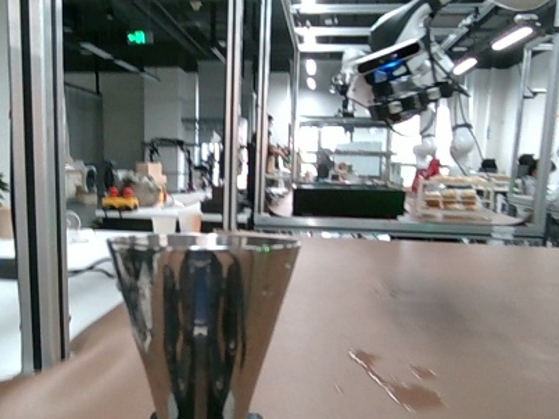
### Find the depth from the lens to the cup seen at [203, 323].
Maybe 9.9 centimeters.

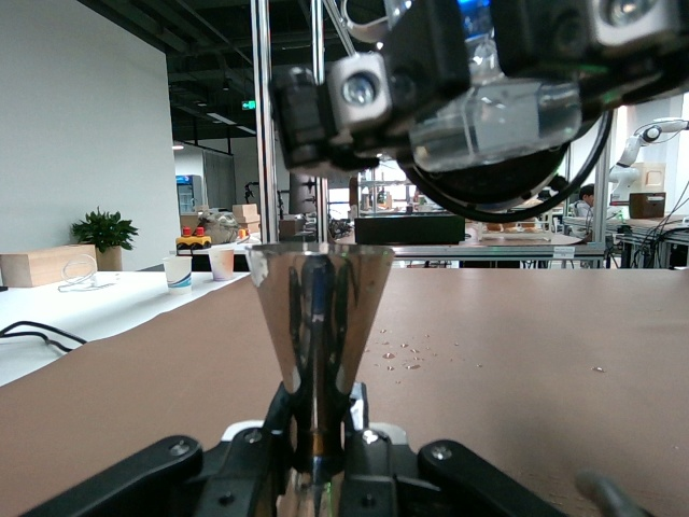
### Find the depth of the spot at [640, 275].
Maybe 103.0 centimeters.

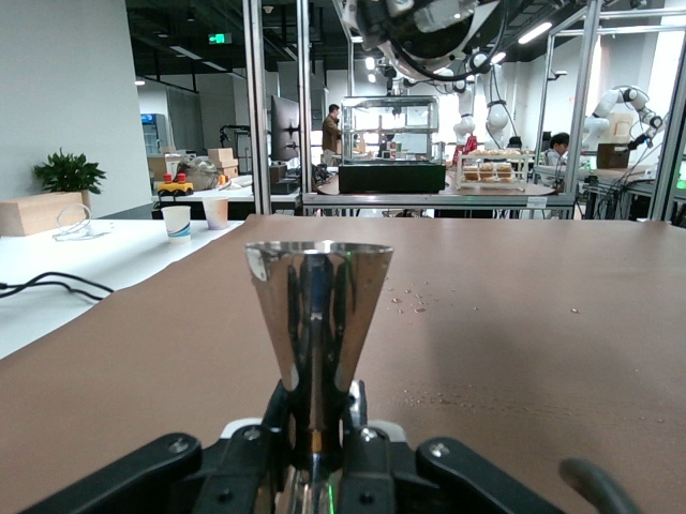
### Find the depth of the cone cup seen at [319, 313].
Maybe 10.9 centimeters.

